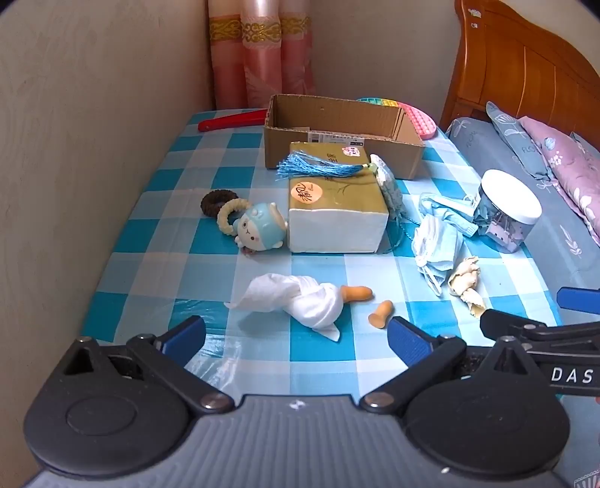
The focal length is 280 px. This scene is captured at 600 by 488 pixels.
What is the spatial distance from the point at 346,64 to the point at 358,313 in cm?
116.6

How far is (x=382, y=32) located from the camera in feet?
2.884

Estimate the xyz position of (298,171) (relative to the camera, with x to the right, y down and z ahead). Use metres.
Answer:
(0.002, -0.083, 0.278)

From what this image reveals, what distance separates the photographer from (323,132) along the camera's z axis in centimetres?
46.3

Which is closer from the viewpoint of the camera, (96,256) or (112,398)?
(112,398)

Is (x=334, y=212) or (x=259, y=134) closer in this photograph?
(x=334, y=212)

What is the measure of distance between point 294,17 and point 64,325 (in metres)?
0.748

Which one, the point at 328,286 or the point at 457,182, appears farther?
the point at 457,182

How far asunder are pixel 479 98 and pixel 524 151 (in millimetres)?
329

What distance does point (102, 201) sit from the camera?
0.265m

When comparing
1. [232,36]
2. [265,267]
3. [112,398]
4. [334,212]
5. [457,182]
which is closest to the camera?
[112,398]

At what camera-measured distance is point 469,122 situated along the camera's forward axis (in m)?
0.905

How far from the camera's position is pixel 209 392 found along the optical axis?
0.063 m

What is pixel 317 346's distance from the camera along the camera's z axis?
22.7cm

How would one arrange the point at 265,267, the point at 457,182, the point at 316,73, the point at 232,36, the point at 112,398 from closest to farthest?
the point at 112,398 → the point at 265,267 → the point at 457,182 → the point at 232,36 → the point at 316,73

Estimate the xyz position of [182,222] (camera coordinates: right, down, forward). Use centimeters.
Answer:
(-13.9, -3.6, 31.9)

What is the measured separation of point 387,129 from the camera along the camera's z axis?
17.81 inches

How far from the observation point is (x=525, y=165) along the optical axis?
71.5cm

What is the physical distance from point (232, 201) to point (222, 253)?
2.44 inches

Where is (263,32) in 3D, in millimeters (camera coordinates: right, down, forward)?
(-69, -464, 451)

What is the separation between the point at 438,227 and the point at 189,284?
0.890ft

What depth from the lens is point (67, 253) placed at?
20.6 centimetres

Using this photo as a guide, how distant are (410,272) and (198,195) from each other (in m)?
0.279
